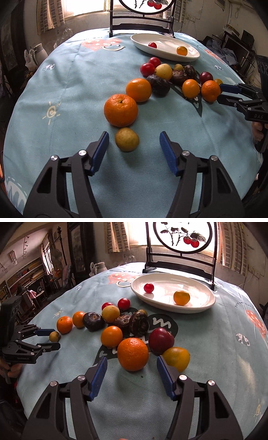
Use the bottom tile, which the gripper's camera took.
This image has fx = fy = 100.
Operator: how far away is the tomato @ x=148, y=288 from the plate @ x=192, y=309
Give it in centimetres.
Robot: Roughly 14.9 cm
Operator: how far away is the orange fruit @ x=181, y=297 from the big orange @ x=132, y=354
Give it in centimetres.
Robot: Roughly 17.9 cm
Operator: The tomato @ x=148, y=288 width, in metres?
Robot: Roughly 0.029 m
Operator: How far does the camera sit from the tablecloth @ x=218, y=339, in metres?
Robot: Roughly 0.153 m
